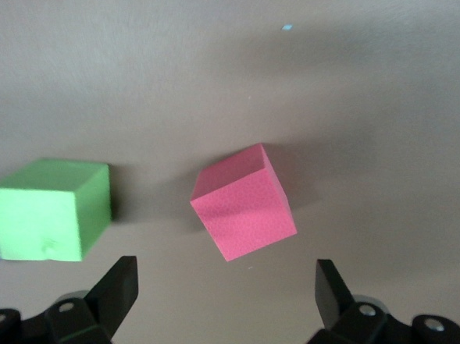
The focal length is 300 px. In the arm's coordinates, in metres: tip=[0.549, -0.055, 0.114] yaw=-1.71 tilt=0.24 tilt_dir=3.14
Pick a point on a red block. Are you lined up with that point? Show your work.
Red block: at (244, 203)
Where the gripper would land: (229, 218)
Error right in the image: about 0.011 m
Error up in the image: about 0.012 m
Image right, in the arm's axes = (cos(yaw), sin(yaw)) = (cos(-1.71), sin(-1.71)) = (-0.139, -0.990)
Image up, in the arm's axes = (-sin(yaw), cos(yaw)) = (0.990, -0.139)
Move = error right * image right + error up * image up = 0.011 * (-0.139, -0.990) + 0.012 * (0.990, -0.139) = (0.010, -0.013) m
New position = tip + move = (0.549, -0.055) + (0.010, -0.013) = (0.559, -0.068) m
Length of the move = sqrt(0.010^2 + (-0.013)^2) = 0.016 m
Lined up (within 0.02 m)? 0.016 < 0.02, so yes
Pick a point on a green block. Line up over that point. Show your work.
Green block: at (50, 211)
Where the gripper would land: (229, 218)
Error right in the image: about -0.128 m
Error up in the image: about 0.010 m
Image right, in the arm's axes = (cos(yaw), sin(yaw)) = (cos(-1.71), sin(-1.71)) = (-0.139, -0.990)
Image up, in the arm's axes = (-sin(yaw), cos(yaw)) = (0.990, -0.139)
Move = error right * image right + error up * image up = -0.128 * (-0.139, -0.990) + 0.010 * (0.990, -0.139) = (0.028, 0.125) m
New position = tip + move = (0.549, -0.055) + (0.028, 0.125) = (0.577, 0.070) m
Length of the move = sqrt(0.028^2 + 0.125^2) = 0.128 m
Lined up already (within 0.02 m)? 0.128 >= 0.02, so no
